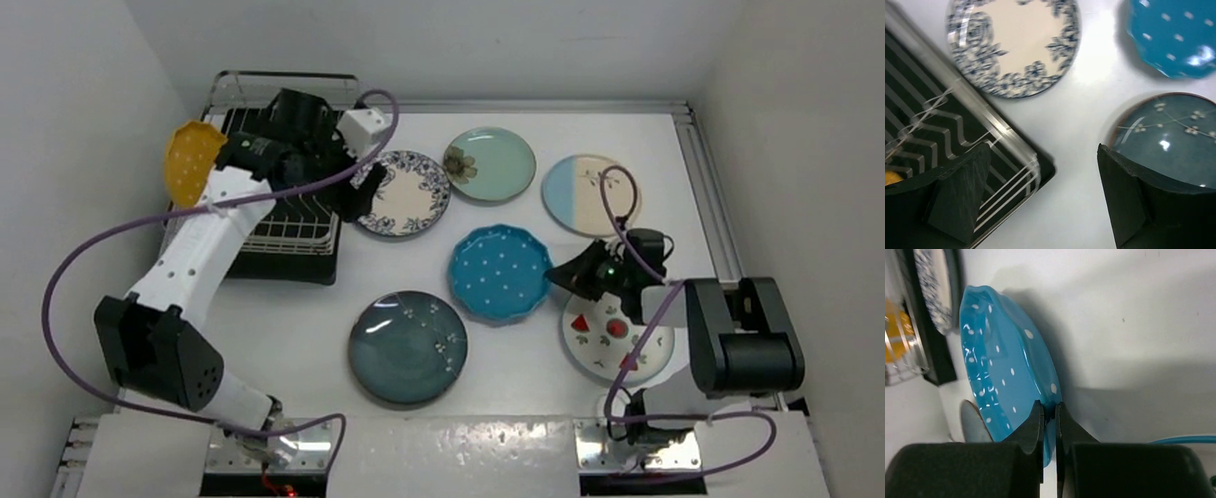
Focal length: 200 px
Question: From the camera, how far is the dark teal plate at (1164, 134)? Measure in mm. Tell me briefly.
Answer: It's about 349 millimetres away.

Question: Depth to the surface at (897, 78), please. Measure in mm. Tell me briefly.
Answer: 321 millimetres.

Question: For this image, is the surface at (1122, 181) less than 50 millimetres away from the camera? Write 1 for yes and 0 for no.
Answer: 0

